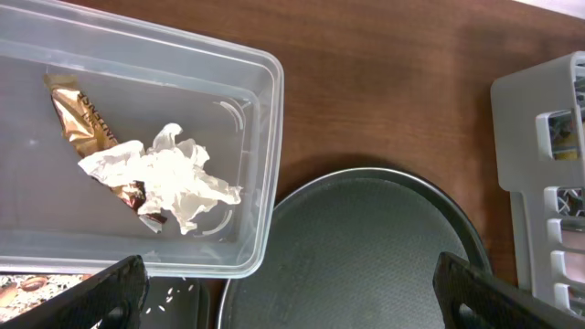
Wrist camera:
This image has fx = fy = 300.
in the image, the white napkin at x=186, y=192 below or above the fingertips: above
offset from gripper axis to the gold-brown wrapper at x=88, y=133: 0.195 m to the left and 0.024 m down
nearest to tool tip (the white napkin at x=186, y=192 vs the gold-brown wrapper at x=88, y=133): white napkin
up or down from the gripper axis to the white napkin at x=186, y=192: down
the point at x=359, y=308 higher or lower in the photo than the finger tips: lower
